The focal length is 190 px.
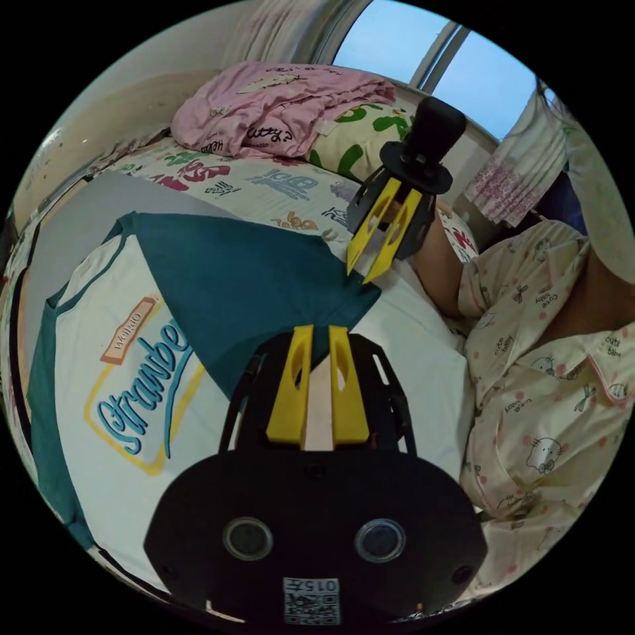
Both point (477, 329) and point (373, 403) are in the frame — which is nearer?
point (373, 403)

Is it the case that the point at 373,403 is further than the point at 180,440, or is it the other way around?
the point at 180,440

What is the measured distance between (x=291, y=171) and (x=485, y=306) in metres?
0.534

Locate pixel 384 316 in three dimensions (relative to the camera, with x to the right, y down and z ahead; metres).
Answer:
(0.079, -0.008, 0.218)

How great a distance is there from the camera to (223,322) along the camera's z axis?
0.530 feet

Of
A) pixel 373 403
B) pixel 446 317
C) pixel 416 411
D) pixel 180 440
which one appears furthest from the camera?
pixel 446 317

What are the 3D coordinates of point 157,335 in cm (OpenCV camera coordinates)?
(-15.3, 1.2, 13.5)

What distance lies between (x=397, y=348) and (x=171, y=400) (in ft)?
0.759

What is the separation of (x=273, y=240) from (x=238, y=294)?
9.3 centimetres

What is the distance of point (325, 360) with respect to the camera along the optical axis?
174 millimetres

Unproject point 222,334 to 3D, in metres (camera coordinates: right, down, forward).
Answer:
(-0.089, 0.010, 0.157)

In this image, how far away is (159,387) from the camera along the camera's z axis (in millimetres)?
118

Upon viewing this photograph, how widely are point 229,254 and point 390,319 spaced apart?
0.210 metres

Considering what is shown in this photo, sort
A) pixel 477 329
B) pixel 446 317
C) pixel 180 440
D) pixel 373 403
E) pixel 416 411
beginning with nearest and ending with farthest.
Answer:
pixel 373 403 < pixel 180 440 < pixel 416 411 < pixel 477 329 < pixel 446 317

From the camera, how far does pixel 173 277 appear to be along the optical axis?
16.4cm

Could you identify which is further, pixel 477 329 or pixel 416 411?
pixel 477 329

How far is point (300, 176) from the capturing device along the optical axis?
0.382 m

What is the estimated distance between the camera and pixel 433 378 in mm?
197

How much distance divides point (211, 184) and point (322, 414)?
44.9 cm

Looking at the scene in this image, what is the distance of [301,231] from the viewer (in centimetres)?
26.0

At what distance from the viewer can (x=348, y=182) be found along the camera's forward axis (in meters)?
0.448

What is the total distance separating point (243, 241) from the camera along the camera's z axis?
0.211 m

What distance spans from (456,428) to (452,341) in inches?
5.15
